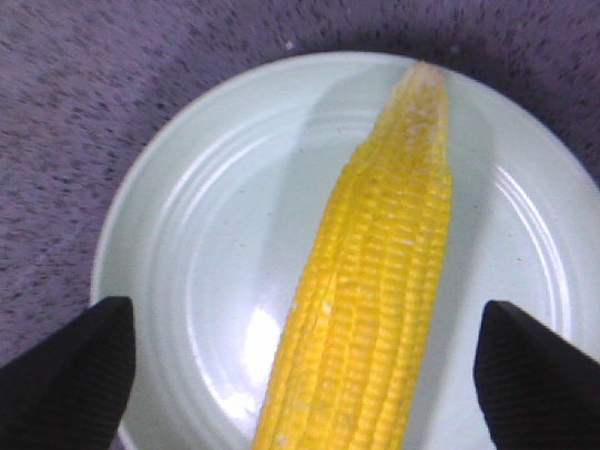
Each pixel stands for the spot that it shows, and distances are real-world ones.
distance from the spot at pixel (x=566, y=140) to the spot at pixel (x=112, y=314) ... 169 mm
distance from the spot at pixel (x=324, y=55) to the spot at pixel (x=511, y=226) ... 91 mm
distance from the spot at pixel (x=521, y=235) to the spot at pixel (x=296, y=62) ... 102 mm
